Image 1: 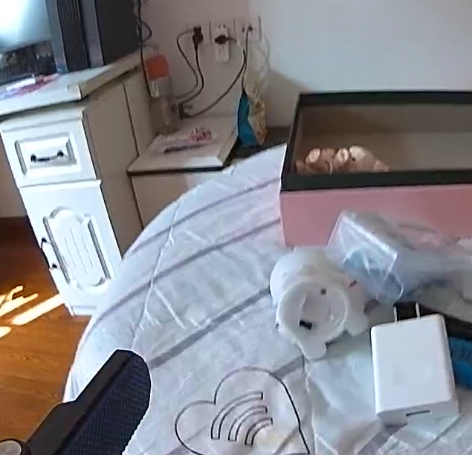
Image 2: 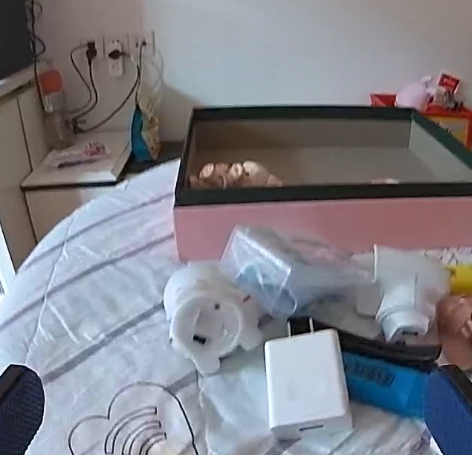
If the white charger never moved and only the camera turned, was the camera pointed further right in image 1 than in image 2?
no

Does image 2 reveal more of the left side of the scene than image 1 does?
no

